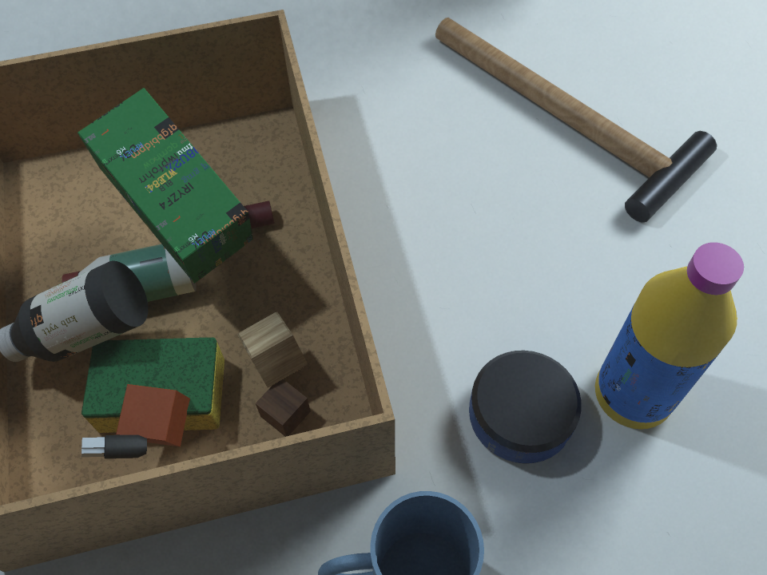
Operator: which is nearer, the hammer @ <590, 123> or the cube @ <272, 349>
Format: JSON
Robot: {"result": "cube"}
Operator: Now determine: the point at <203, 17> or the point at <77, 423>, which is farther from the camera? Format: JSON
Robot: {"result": "point at <203, 17>"}
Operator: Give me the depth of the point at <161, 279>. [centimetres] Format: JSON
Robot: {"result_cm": 68}
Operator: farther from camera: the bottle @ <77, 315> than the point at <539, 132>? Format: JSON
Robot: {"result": false}
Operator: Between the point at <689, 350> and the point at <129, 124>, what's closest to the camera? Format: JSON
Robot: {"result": "point at <689, 350>"}
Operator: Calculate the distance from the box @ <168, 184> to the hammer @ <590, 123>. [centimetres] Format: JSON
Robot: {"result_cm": 41}
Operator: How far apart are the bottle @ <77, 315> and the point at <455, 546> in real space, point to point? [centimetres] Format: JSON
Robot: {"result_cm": 33}
